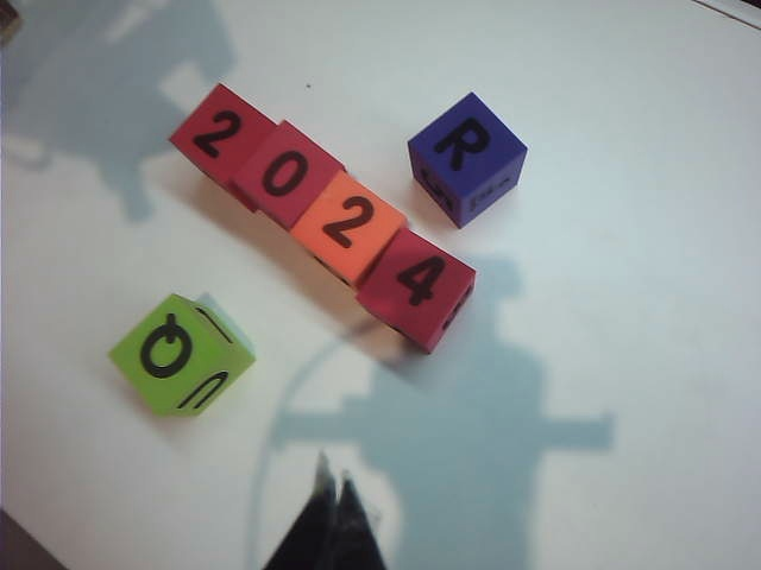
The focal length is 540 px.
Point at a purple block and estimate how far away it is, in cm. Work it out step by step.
Location: (466, 157)
Endpoints: (428, 190), (506, 126)
Size in the image = sqrt((506 - 428)^2 + (190 - 126)^2) = 101 px
Real size: about 6.2 cm
Distance = focal length * real size / size in the image = 540 * 6.2 / 101 = 33.1 cm
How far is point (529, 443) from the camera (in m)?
0.327
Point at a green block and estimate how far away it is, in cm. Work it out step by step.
Location: (181, 356)
Endpoints: (141, 394), (220, 321)
Size in the image = sqrt((220 - 141)^2 + (394 - 321)^2) = 108 px
Real size: about 6.3 cm
Distance = focal length * real size / size in the image = 540 * 6.3 / 108 = 31.5 cm
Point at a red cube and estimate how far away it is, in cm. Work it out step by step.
Location: (416, 290)
Endpoints: (377, 262), (456, 314)
Size in the image = sqrt((456 - 377)^2 + (314 - 262)^2) = 95 px
Real size: about 5.4 cm
Distance = focal length * real size / size in the image = 540 * 5.4 / 95 = 30.7 cm
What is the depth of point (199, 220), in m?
0.384
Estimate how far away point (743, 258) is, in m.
0.337
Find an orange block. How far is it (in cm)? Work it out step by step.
Location: (347, 226)
Endpoints: (321, 261), (373, 195)
Size in the image = sqrt((373 - 321)^2 + (261 - 195)^2) = 84 px
Real size: about 5.0 cm
Distance = focal length * real size / size in the image = 540 * 5.0 / 84 = 32.1 cm
